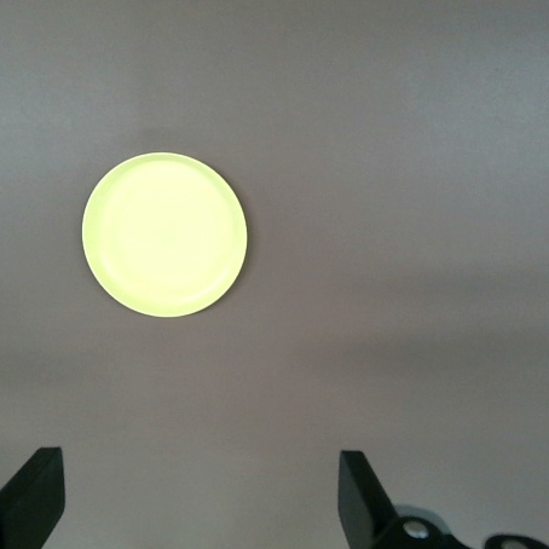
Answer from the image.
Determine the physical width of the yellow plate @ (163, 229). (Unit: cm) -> 18.4 centimetres
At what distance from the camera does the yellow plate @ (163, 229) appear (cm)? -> 53.4 centimetres
